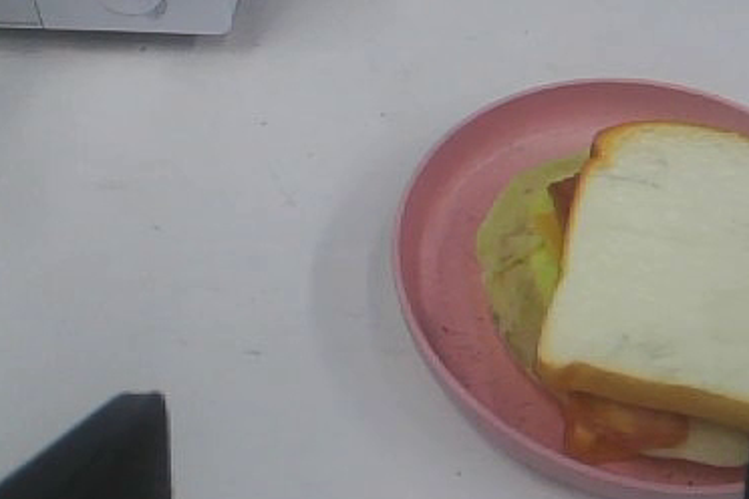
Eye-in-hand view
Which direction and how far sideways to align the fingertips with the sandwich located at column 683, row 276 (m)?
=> right by 0.090 m
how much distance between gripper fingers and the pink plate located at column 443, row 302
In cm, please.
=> about 30.6 cm
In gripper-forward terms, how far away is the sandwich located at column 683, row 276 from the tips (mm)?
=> about 244 mm
